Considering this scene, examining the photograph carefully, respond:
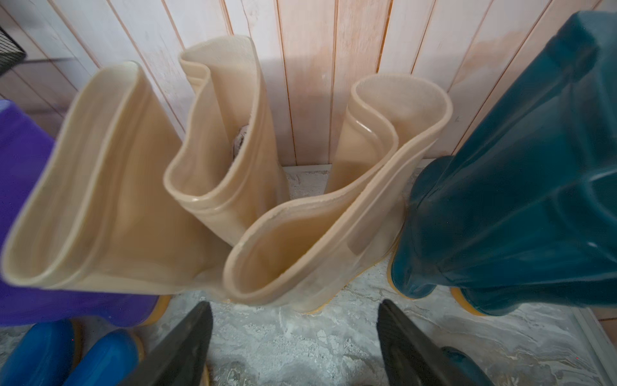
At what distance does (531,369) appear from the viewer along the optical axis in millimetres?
261

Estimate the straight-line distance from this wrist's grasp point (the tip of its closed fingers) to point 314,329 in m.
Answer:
0.243

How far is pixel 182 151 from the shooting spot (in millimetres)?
120

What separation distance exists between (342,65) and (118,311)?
1.390ft

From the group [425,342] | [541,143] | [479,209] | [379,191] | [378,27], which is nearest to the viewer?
[425,342]

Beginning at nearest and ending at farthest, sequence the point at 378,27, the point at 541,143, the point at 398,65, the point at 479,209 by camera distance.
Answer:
1. the point at 541,143
2. the point at 479,209
3. the point at 378,27
4. the point at 398,65

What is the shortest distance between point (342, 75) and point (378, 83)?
217 mm

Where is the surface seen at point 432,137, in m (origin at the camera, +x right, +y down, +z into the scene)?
(0.069, -0.025, 0.109)

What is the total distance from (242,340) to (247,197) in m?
0.265

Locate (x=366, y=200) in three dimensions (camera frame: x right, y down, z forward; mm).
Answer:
(33, 4, 100)

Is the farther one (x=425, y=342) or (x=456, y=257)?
(x=456, y=257)

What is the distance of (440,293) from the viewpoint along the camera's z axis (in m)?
0.310

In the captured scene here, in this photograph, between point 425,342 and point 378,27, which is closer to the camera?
point 425,342

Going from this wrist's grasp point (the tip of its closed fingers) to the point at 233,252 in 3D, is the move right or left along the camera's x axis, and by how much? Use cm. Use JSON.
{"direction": "left", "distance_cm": 2.7}

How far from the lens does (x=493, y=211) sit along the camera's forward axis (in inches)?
5.58

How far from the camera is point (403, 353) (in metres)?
0.075

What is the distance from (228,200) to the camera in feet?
0.385

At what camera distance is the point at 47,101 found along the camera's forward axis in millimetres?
390

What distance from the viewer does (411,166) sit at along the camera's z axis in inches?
4.68

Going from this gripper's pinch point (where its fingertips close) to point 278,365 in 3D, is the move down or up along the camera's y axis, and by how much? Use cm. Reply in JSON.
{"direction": "down", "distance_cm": 16.5}

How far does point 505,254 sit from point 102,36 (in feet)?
1.651

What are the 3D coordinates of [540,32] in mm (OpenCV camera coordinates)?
(302, -181, 266)

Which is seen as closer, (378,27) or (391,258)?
(378,27)

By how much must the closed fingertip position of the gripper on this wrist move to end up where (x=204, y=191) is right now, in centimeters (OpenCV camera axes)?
(-5.8, -5.0, 4.0)

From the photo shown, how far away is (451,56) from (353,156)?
26.8cm

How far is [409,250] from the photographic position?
0.884 ft

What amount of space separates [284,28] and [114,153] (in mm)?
254
